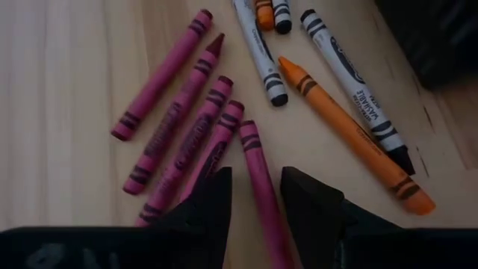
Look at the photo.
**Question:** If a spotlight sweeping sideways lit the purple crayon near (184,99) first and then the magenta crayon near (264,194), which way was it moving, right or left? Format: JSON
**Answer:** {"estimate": "right"}

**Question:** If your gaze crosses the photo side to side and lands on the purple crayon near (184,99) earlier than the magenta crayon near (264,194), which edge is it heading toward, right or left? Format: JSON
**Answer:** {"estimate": "right"}

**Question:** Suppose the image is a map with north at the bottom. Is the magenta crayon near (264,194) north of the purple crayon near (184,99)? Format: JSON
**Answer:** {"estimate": "yes"}

